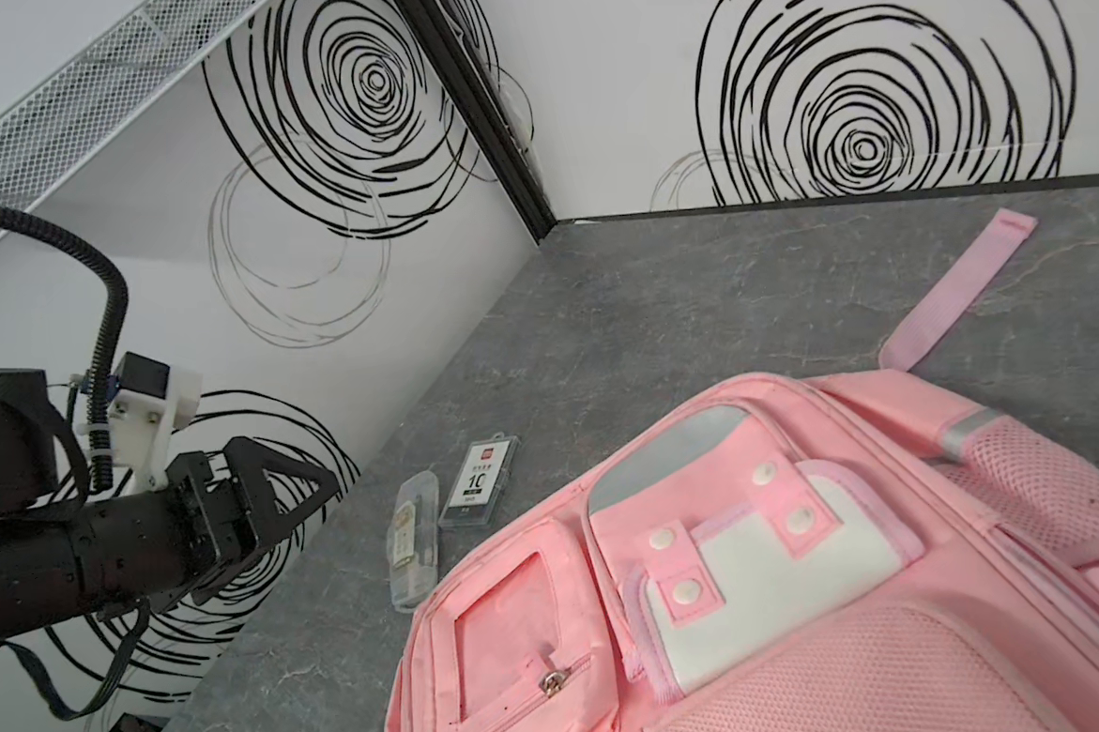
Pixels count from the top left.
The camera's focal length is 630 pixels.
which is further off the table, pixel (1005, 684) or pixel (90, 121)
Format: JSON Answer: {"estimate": "pixel (90, 121)"}
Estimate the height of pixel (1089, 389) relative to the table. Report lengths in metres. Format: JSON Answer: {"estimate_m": 0.000}
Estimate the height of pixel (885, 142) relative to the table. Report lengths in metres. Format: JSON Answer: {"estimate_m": 0.020}
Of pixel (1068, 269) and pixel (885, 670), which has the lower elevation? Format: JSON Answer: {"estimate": "pixel (1068, 269)"}
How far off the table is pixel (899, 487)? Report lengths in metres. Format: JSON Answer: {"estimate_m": 0.096}
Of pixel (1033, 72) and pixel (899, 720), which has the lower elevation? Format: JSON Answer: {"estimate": "pixel (1033, 72)"}
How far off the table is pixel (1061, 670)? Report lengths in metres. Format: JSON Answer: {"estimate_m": 0.111}
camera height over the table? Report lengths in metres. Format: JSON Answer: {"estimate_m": 0.349}
